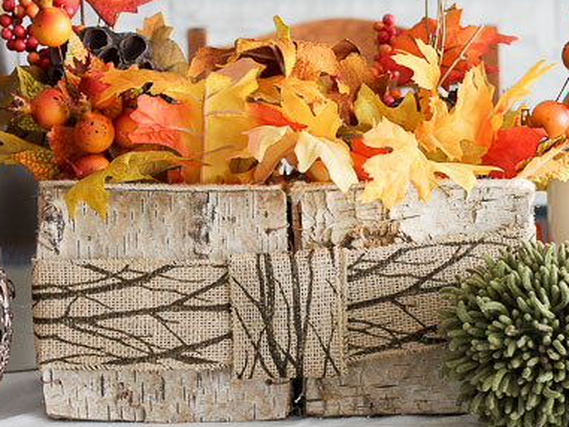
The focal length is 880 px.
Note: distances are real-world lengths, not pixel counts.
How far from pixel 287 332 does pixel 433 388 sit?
0.33ft

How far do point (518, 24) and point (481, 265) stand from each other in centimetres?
150

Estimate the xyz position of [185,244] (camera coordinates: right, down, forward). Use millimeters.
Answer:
(-60, 19, 536)

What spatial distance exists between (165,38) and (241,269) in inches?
7.1

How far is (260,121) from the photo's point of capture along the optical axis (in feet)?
1.67

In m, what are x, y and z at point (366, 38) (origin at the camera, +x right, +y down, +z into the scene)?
(0.13, -0.27, 1.34)

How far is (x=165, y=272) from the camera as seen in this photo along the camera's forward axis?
528 millimetres

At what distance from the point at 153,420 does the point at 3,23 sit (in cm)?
28

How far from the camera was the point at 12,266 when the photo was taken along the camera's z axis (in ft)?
2.12

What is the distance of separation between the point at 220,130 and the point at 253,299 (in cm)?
10

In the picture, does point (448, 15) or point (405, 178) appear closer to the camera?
point (405, 178)

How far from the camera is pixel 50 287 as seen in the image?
1.75 ft

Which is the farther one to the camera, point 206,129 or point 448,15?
point 448,15

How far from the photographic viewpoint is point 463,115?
516 mm

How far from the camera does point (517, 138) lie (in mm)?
524

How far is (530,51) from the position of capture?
6.25 ft

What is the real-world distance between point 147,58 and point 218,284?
0.49ft

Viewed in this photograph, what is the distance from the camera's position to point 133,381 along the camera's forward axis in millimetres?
541

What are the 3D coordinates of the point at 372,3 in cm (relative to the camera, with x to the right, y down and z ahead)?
(19, -45, 189)

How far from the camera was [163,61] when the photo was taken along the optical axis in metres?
0.60
